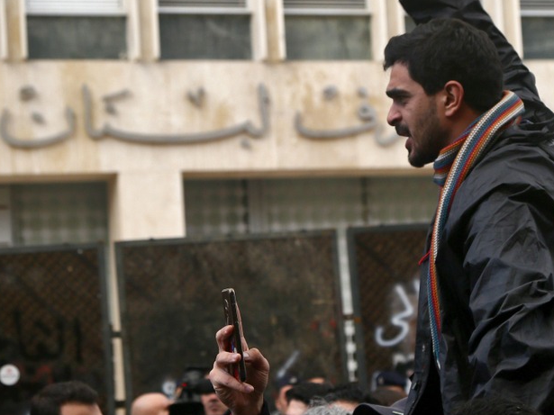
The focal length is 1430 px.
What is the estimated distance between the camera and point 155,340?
36.3ft

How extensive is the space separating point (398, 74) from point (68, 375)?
747cm

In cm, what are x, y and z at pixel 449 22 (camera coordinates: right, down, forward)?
(49, -52, 400)

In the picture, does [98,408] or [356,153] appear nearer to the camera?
[98,408]

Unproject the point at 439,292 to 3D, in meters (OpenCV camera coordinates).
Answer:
(0.44, 0.23, 3.83)

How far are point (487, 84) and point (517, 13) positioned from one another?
53.3 ft

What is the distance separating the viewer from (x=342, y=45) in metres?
19.6

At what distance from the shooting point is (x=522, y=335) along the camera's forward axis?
336 centimetres

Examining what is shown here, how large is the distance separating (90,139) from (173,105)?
117cm

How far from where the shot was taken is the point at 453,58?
3.94 meters

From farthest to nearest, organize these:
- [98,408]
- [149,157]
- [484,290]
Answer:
1. [149,157]
2. [98,408]
3. [484,290]

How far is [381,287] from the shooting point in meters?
11.6

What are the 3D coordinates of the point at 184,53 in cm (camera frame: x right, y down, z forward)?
(-123, -204, 1885)

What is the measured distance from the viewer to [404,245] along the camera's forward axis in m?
11.7

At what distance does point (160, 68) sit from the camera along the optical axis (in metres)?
18.4

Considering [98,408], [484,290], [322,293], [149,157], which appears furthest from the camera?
[149,157]

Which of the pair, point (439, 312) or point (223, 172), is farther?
point (223, 172)

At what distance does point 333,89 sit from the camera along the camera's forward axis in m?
18.9

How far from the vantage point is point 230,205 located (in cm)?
1947

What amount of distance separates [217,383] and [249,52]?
15.9 m

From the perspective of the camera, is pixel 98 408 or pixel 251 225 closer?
pixel 98 408

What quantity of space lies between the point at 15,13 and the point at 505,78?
557 inches

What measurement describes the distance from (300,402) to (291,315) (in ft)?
12.7
